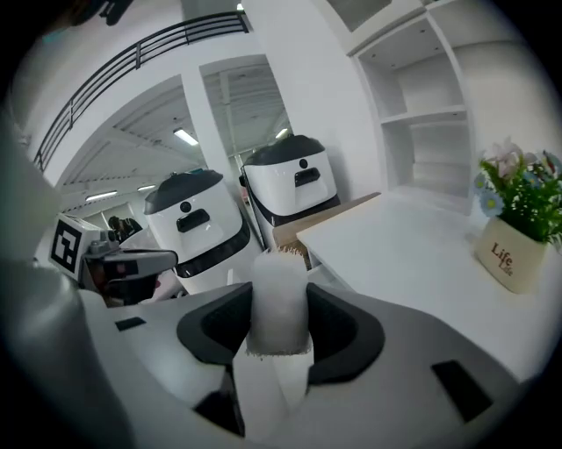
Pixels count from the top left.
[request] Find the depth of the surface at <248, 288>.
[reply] around 93 mm
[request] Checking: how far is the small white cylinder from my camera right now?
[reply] around 91 mm
